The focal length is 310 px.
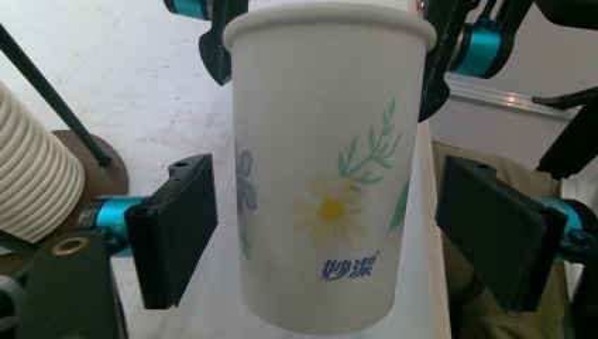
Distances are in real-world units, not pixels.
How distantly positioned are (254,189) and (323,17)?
0.151ft

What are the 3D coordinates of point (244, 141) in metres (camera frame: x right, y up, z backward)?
(-0.015, 0.007, -0.084)

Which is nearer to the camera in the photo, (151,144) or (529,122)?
(151,144)

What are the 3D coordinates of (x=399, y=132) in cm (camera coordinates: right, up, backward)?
(2.3, 0.8, -6.9)

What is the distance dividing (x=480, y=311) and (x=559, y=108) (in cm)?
114.6

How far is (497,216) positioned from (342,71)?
0.169 feet

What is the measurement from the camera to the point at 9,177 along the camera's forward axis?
0.475 feet

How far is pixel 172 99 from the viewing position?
0.25 m

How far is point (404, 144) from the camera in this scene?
7.3 cm

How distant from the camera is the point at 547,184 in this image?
0.32m

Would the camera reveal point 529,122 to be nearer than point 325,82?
No

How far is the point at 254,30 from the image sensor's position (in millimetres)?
73

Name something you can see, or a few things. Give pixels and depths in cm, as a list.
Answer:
- printed wall [325,175]: 7.5 cm

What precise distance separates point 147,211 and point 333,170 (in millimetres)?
42

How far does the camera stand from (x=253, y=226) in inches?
3.45

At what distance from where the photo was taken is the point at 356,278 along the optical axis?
0.08m

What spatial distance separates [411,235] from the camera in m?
0.19

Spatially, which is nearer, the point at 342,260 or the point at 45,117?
the point at 342,260
